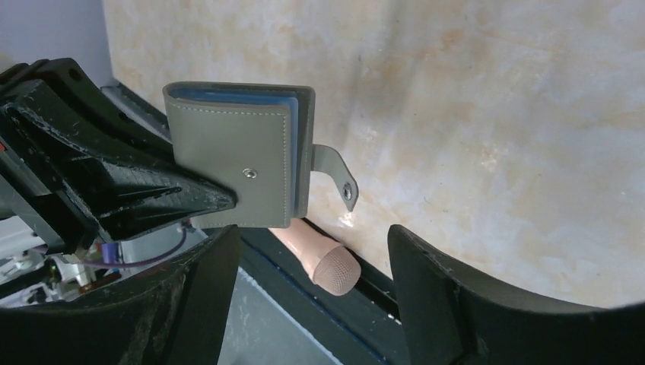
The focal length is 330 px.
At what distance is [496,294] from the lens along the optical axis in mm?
73

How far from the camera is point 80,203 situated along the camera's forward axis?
0.568 feet

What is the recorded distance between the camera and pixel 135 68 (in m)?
0.532

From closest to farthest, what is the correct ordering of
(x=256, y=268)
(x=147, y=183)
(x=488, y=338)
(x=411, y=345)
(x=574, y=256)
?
(x=488, y=338) < (x=411, y=345) < (x=147, y=183) < (x=574, y=256) < (x=256, y=268)

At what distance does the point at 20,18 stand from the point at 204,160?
584mm

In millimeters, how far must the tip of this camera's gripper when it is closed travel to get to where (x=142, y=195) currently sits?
107

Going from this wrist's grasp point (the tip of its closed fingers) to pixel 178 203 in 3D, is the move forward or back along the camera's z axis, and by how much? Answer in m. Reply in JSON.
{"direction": "forward", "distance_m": 0.045}

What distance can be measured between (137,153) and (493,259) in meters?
0.248

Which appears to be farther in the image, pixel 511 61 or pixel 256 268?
pixel 256 268

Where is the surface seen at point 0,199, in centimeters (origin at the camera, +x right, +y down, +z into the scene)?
(-15.8, 0.7, 16.0)

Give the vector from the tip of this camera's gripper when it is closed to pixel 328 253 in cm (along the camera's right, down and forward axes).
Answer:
(0.9, 4.7, 17.5)

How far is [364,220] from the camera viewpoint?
313mm

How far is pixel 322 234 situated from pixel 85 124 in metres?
0.240

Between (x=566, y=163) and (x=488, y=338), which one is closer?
(x=488, y=338)

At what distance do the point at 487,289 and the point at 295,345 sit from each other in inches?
16.88

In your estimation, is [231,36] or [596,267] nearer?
[596,267]

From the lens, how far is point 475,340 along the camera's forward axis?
6.7cm

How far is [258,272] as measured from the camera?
45.5cm

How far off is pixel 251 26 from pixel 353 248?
0.248 m

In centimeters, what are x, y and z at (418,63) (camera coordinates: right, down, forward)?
(6.9, -8.7, 23.5)

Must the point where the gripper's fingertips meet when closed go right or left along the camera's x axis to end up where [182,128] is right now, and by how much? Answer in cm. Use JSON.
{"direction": "left", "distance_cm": 6.8}

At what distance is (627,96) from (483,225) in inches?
4.37

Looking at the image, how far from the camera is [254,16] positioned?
32.6cm

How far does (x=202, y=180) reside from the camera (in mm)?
193

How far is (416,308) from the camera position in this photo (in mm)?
107

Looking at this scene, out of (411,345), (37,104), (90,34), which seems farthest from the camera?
(90,34)

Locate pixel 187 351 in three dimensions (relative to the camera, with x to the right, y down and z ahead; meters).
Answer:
(-0.037, 0.045, 0.088)
